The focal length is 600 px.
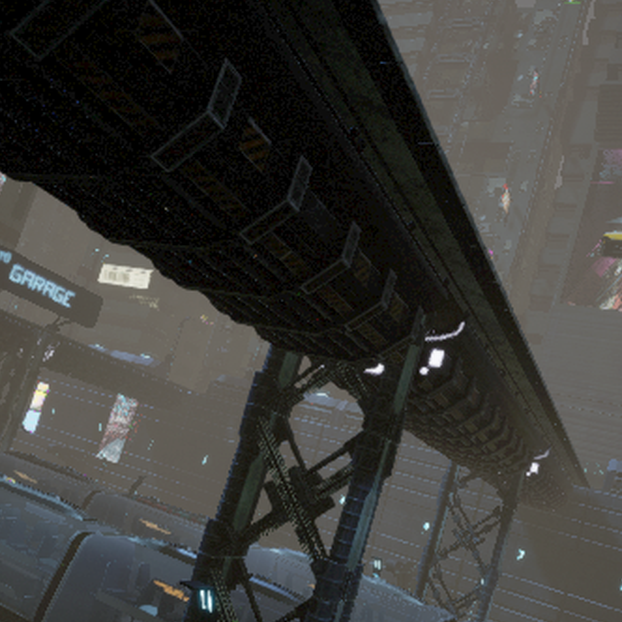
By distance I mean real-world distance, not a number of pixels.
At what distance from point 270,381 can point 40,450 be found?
161 ft

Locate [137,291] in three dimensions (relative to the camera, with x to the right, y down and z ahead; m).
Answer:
(-19.73, -1.67, 73.18)

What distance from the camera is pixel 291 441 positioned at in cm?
1213

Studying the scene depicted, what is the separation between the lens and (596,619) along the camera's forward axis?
95.0ft

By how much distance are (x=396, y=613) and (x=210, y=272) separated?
105 ft

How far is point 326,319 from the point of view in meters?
9.07

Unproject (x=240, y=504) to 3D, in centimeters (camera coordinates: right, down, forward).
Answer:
(-137, 384, 1151)

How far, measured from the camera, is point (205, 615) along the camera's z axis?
1039cm

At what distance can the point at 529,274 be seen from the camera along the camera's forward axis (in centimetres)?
6440

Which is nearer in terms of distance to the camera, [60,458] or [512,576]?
[512,576]

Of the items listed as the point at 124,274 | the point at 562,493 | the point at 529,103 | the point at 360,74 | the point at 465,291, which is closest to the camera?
the point at 360,74

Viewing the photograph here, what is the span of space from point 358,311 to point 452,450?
10756 millimetres

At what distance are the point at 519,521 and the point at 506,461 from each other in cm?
1671

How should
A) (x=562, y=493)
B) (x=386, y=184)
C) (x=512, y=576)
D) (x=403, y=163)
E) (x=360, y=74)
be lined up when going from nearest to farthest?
(x=360, y=74) → (x=403, y=163) → (x=386, y=184) → (x=562, y=493) → (x=512, y=576)

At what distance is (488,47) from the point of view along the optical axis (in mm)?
63748

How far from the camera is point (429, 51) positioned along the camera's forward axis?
2571 inches

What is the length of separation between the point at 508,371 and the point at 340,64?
10.7 m

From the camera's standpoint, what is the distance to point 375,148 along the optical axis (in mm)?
7928

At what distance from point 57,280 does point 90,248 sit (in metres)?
30.7

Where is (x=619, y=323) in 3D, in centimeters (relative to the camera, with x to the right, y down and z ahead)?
(2416, 101, 4535)

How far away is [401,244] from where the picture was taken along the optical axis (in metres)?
8.84

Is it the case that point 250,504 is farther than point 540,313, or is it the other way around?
point 540,313

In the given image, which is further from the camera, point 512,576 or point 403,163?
point 512,576
